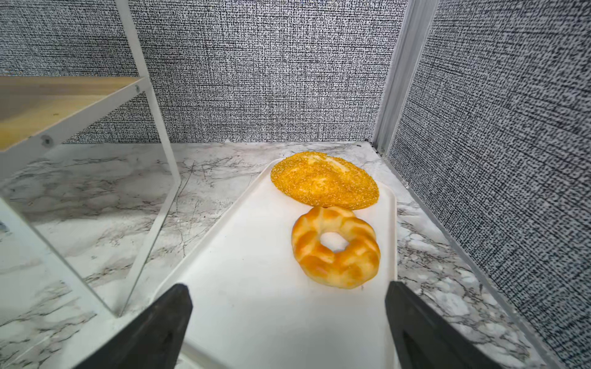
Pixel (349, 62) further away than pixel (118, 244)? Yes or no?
yes
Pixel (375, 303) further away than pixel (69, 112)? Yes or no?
yes
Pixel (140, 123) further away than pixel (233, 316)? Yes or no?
yes
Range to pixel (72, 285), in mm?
158 mm
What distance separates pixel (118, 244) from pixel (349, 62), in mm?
500 mm
